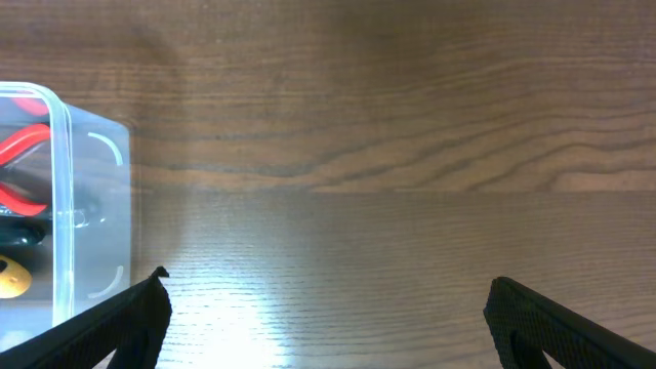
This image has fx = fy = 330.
Pixel (595, 108) has a depth from the camera of thirty centimetres.
Pixel (264, 136) has a depth from the camera of thirty centimetres.
Pixel (613, 50) has a depth from the camera of thirty centimetres.
